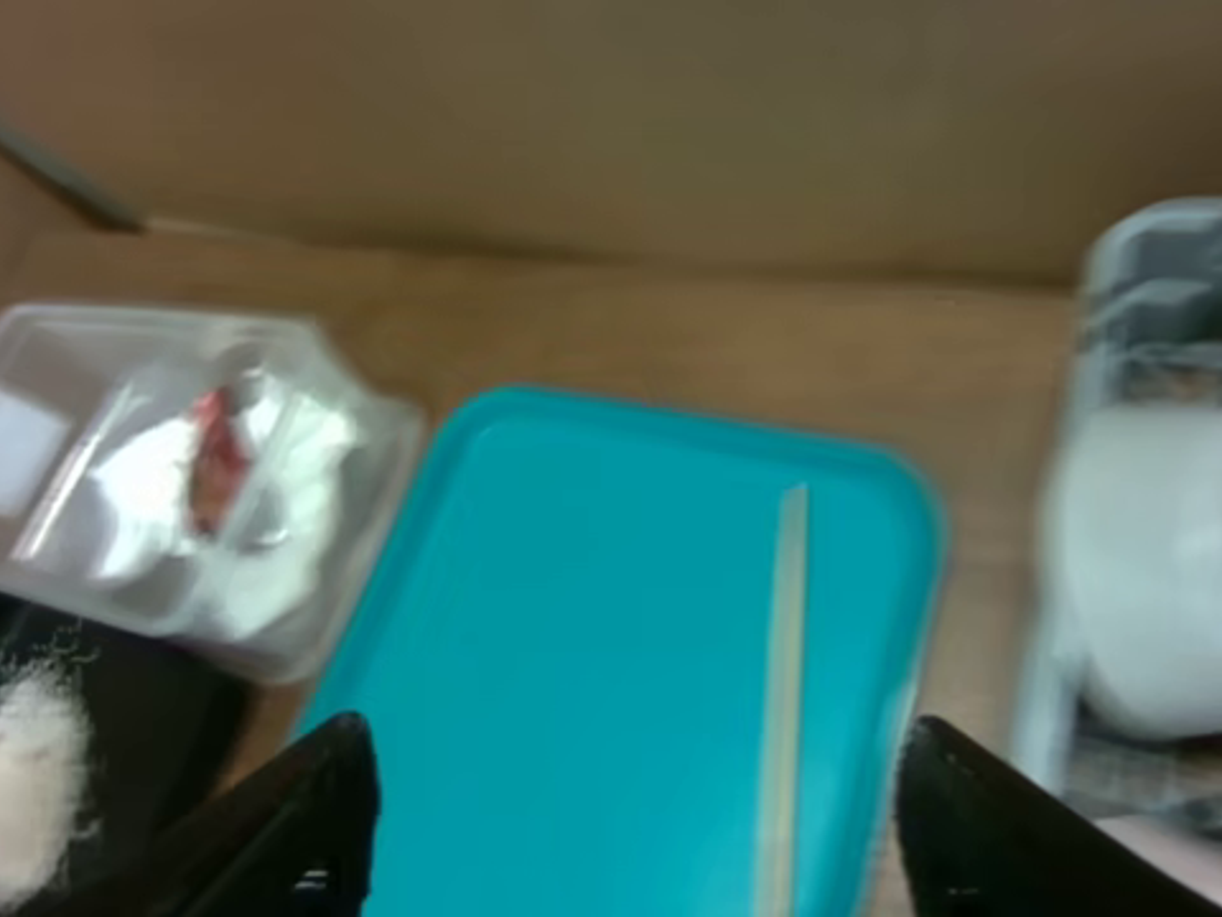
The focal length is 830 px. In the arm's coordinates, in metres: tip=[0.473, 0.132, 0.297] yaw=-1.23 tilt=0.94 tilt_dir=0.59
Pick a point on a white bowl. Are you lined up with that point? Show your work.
White bowl: at (1215, 533)
Spot straight below the gripper: (860, 846)
Error right in the image ≈ 0.120 m
Error up in the image ≈ 0.078 m
Image right, in the arm's axes = (cos(yaw), sin(yaw)) = (cos(-1.23), sin(-1.23)) = (0.334, -0.942)
Image up, in the arm's axes = (-sin(yaw), cos(yaw)) = (0.942, 0.334)
Move = error right × image right + error up × image up = 0.120 × (0.334, -0.942) + 0.078 × (0.942, 0.334) = (0.114, -0.087) m
Target = tip + move = (0.473, 0.132) + (0.114, -0.087) = (0.587, 0.045) m
Distance to move = √(0.114² + (-0.087)²) = 0.143 m
Lined up (within 0.02 m)? 0.143 ≥ 0.02, so no
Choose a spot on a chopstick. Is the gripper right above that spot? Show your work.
Chopstick: at (785, 640)
Spot straight below the gripper: (860, 846)
Error right in the image ≈ -0.026 m
Error up in the image ≈ 0.091 m
Image right, in the arm's axes = (cos(yaw), sin(yaw)) = (cos(-1.23), sin(-1.23)) = (0.334, -0.942)
Image up, in the arm's axes = (-sin(yaw), cos(yaw)) = (0.942, 0.334)
Move = error right × image right + error up × image up = -0.026 × (0.334, -0.942) + 0.091 × (0.942, 0.334) = (0.077, 0.055) m
Target = tip + move = (0.473, 0.132) + (0.077, 0.055) = (0.550, 0.187) m
Distance to move = √(0.077² + 0.055²) = 0.095 m
Lined up (within 0.02 m)? 0.095 ≥ 0.02, so no
